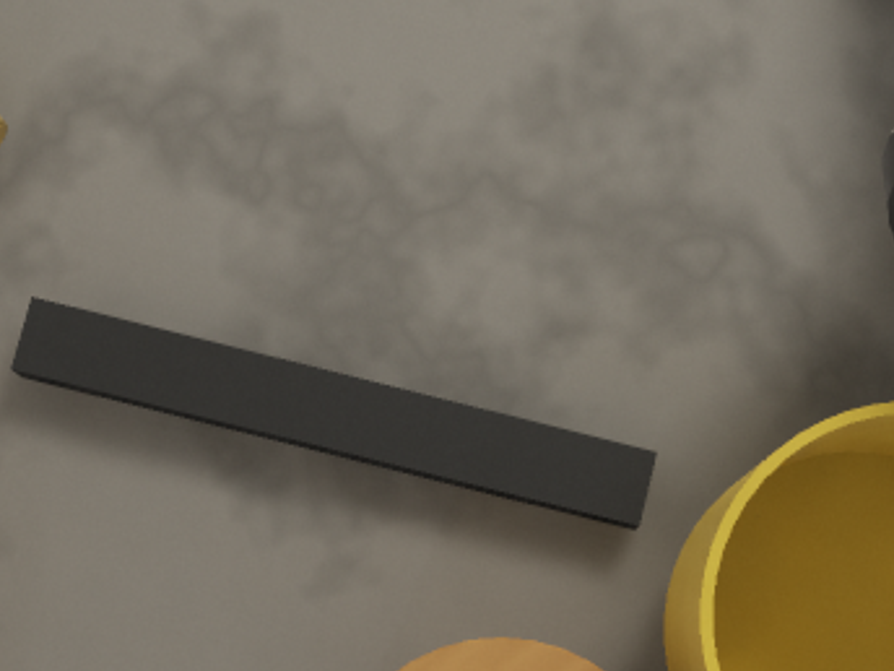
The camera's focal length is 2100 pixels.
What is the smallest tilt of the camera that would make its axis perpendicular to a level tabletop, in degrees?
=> 10
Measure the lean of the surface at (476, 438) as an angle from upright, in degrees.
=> 90
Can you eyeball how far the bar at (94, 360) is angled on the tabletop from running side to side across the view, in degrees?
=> 14
